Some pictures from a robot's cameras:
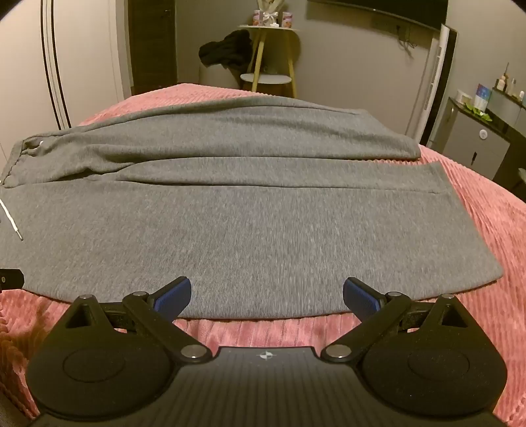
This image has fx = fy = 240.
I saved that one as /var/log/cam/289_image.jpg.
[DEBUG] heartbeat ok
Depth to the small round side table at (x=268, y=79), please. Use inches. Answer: 61.0
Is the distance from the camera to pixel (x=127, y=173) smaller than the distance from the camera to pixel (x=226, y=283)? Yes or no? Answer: no
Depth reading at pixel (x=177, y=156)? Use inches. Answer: 13.3
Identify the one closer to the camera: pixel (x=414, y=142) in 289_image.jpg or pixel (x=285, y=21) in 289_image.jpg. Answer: pixel (x=414, y=142) in 289_image.jpg
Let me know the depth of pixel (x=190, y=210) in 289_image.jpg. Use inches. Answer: 10.5
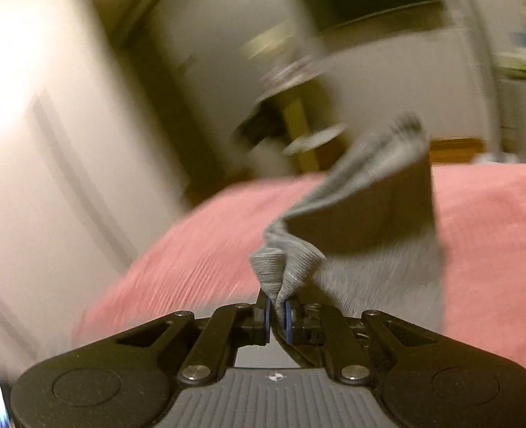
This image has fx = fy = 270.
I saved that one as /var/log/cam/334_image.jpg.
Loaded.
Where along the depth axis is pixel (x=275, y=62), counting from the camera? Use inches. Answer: 58.9
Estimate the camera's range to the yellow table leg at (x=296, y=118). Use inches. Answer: 67.4
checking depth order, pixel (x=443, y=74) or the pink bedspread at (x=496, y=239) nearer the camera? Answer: pink bedspread at (x=496, y=239)
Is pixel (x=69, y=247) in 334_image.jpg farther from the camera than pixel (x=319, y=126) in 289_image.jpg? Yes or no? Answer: yes
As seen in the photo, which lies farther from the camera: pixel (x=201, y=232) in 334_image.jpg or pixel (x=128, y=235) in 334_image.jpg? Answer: pixel (x=128, y=235) in 334_image.jpg
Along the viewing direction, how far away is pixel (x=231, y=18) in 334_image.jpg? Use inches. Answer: 66.0
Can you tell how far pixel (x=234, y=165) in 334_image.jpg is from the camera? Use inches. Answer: 108.9
